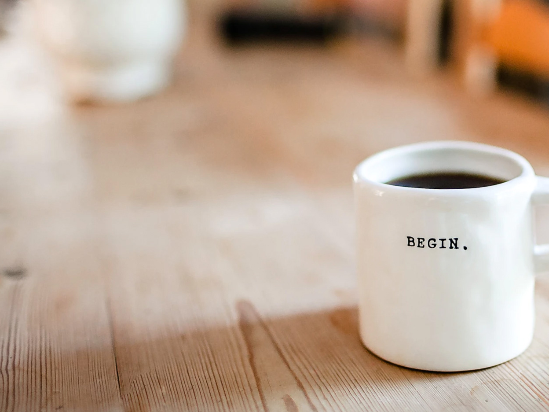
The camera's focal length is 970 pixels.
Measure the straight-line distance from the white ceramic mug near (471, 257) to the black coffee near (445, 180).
Approx. 5.5 centimeters
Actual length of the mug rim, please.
Approx. 8.7 centimeters
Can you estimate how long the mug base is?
Approx. 7.7 centimeters
